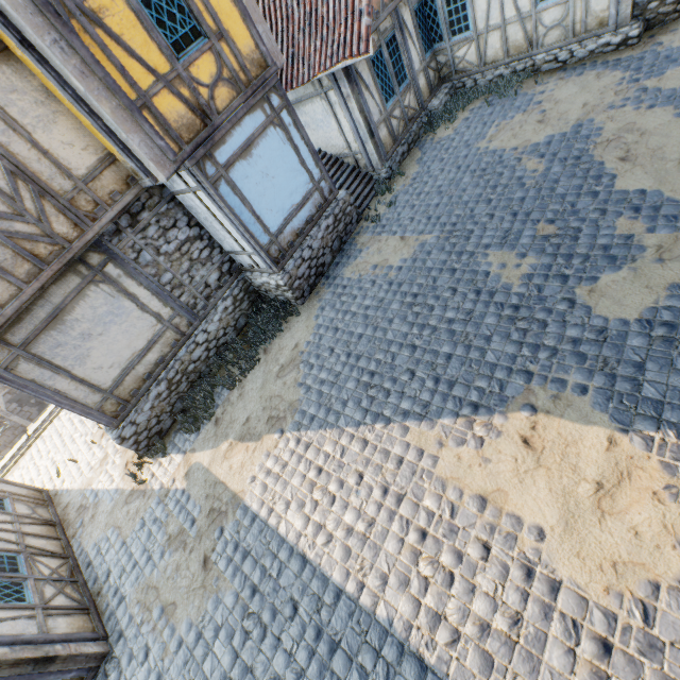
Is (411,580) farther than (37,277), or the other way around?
(37,277)

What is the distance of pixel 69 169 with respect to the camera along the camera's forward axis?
5906 mm

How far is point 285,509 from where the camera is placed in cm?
581

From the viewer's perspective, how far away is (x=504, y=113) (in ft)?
31.9

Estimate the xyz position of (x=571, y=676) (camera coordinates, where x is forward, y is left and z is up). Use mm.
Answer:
(3361, -2285, -3325)

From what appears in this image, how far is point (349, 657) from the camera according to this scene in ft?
14.0

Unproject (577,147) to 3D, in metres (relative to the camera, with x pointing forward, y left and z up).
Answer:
(7.56, -5.28, 4.29)

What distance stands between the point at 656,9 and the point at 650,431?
11.1m

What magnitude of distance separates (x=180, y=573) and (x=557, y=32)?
51.6ft

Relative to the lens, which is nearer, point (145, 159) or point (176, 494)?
point (145, 159)

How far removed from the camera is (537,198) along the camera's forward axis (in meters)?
7.24

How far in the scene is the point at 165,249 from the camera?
785 cm

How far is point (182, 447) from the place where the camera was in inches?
312

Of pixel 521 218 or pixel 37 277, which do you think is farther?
pixel 521 218

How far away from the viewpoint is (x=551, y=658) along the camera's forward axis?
11.4ft

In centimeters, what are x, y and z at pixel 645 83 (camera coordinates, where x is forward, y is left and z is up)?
(772, -694, 583)

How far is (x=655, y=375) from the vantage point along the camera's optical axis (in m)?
4.46

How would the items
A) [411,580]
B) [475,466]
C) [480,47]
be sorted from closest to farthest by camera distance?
[411,580], [475,466], [480,47]

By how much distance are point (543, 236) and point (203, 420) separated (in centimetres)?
829

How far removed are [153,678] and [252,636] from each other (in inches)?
73.2

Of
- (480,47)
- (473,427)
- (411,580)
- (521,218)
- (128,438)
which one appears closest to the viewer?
(411,580)

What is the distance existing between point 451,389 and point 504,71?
428 inches

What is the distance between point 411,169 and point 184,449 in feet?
32.6
